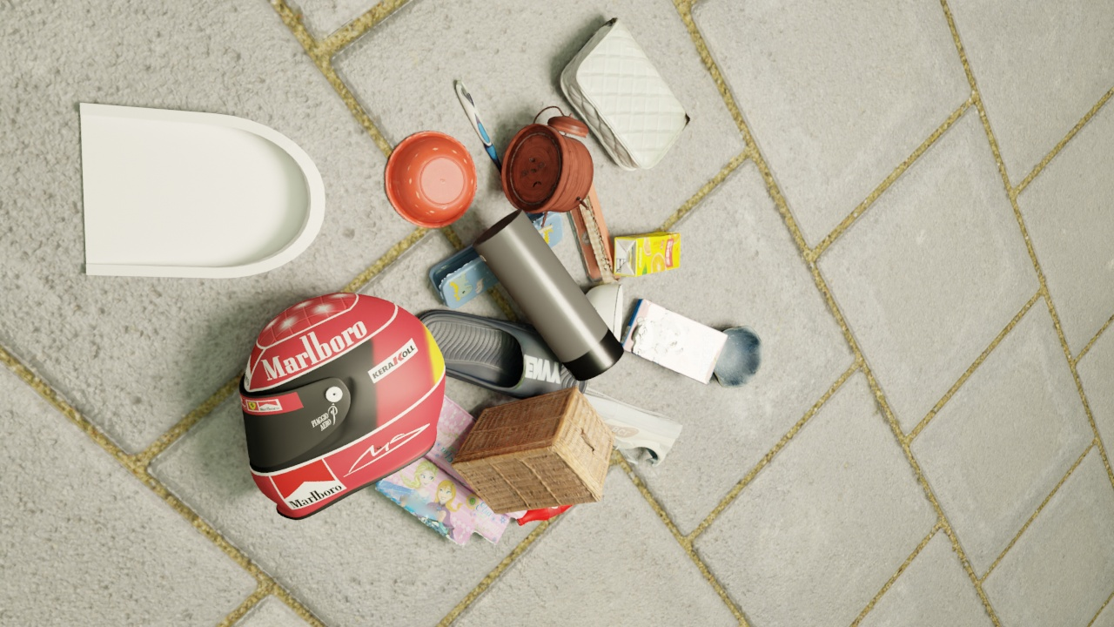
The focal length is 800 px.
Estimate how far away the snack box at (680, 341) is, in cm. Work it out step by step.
Edges: (630, 322), (717, 359)
Real size across the view ≈ 15.1 cm
Size in the image = √((717 − 630)² + (359 − 322)²) = 95 px
Depth = focal length × real size ÷ size in the image = 800 × 15.1 ÷ 95 = 127.2 cm
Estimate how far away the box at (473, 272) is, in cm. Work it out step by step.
Edges: (436, 291), (561, 216)
Real size across the view ≈ 20.5 cm
Size in the image = √((561 − 436)² + (291 − 216)²) = 146 px
Depth = focal length × real size ÷ size in the image = 800 × 20.5 ÷ 146 = 112.3 cm
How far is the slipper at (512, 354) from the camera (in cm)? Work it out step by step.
Edges: (418, 314), (584, 390)
Real size across the view ≈ 25.5 cm
Size in the image = √((584 − 418)² + (390 − 314)²) = 183 px
Depth = focal length × real size ÷ size in the image = 800 × 25.5 ÷ 183 = 111.5 cm
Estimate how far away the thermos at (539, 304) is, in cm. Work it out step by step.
Edges: (494, 224), (604, 372)
Real size across the view ≈ 25.1 cm
Size in the image = √((604 − 494)² + (372 − 224)²) = 184 px
Depth = focal length × real size ÷ size in the image = 800 × 25.1 ÷ 184 = 109.1 cm
